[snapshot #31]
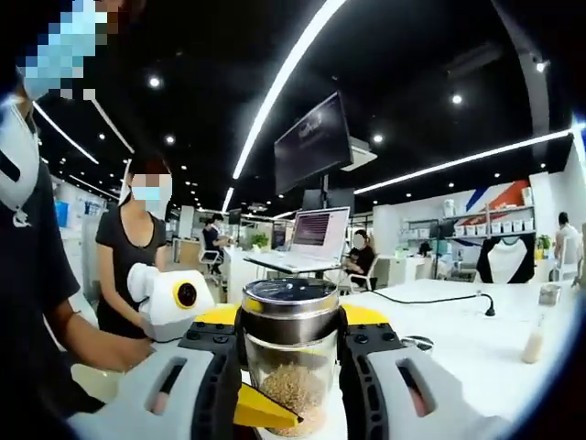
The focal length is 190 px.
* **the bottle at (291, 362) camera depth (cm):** 7.7
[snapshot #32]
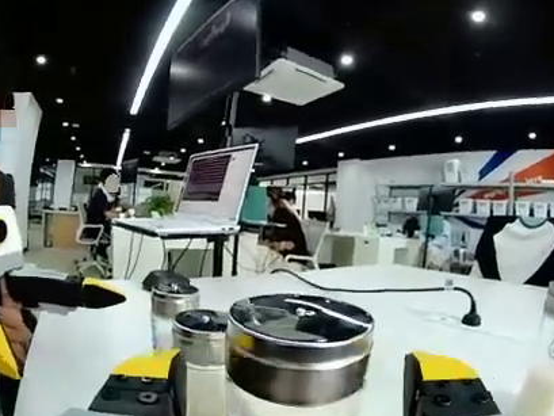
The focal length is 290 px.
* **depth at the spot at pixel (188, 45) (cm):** 94.0
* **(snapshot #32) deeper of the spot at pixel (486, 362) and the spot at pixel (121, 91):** spot at pixel (121, 91)
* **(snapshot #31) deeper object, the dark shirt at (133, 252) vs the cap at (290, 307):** dark shirt
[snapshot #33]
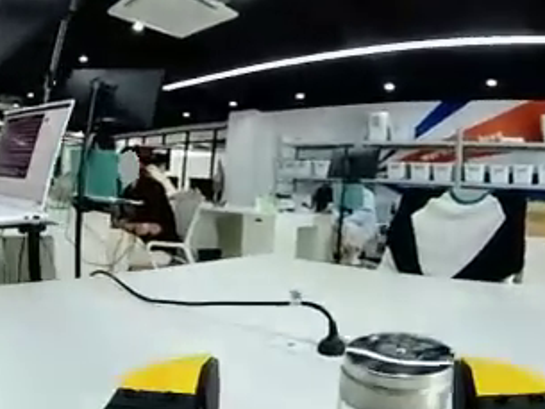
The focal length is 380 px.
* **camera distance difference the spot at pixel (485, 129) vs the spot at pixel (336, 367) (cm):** 404.0
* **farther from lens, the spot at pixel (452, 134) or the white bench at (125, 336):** spot at pixel (452, 134)
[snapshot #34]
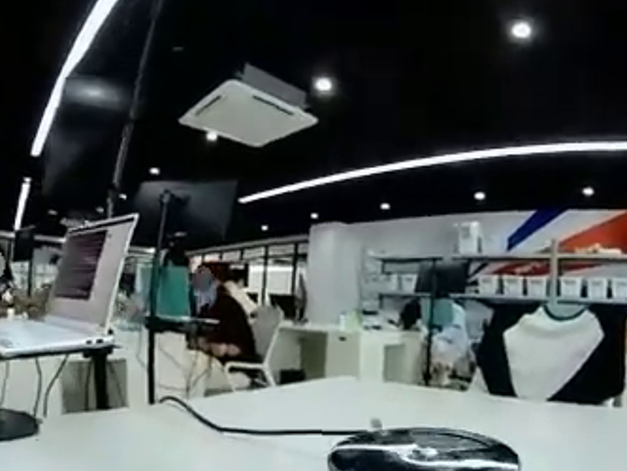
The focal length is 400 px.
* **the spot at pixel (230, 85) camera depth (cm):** 285.6
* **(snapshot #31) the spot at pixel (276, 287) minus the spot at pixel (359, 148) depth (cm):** -279.3
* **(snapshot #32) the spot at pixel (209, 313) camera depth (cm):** 17.9
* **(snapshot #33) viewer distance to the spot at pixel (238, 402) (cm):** 31.6
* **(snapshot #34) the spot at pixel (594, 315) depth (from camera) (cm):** 82.7
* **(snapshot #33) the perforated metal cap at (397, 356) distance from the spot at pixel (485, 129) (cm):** 522.1
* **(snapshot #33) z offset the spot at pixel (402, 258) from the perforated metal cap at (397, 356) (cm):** 94.5
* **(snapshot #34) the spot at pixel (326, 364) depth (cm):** 346.4
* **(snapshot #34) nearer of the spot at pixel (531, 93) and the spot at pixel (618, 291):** spot at pixel (531, 93)
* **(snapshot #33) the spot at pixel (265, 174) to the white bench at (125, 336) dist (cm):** 534.0
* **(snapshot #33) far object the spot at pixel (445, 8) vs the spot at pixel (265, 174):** spot at pixel (265, 174)
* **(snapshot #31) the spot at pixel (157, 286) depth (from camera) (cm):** 13.4
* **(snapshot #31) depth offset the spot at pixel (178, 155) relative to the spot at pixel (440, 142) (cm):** 143.1
